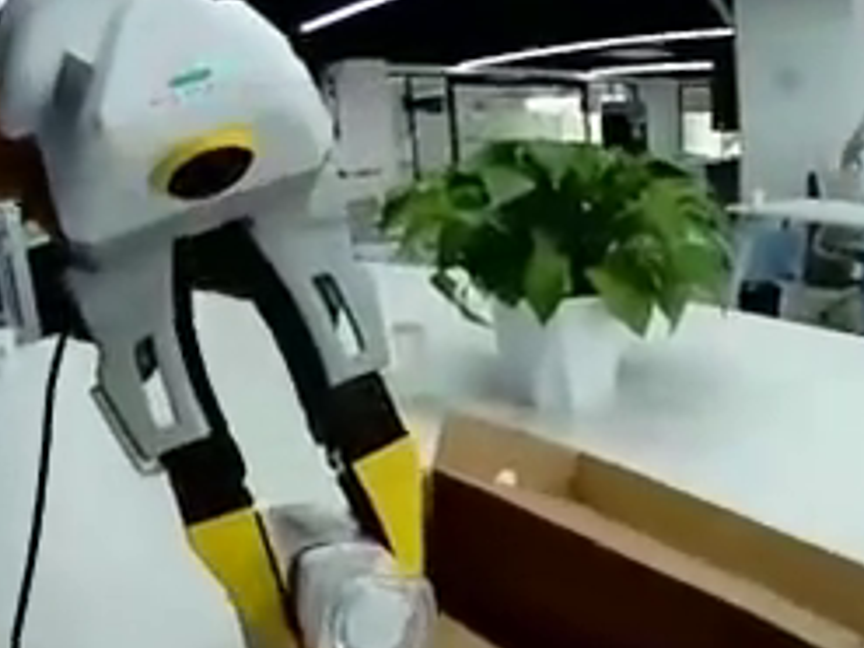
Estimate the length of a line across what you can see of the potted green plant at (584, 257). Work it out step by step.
Physical span ≈ 24.9 cm
Edges: (493, 144), (645, 332)
Span in the image = √((645 - 493)² + (332 - 144)²) = 242 px
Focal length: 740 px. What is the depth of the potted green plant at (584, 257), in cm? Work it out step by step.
Depth = focal length · physical span / span in the image = 740 · 24.9 / 242 = 76.1 cm
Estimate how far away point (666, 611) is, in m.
0.346
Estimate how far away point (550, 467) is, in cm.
56.5
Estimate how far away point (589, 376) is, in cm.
82.3
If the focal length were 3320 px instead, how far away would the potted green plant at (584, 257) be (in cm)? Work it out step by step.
Depth = focal length · physical span / span in the image = 3320 · 24.9 / 242 = 341.6 cm
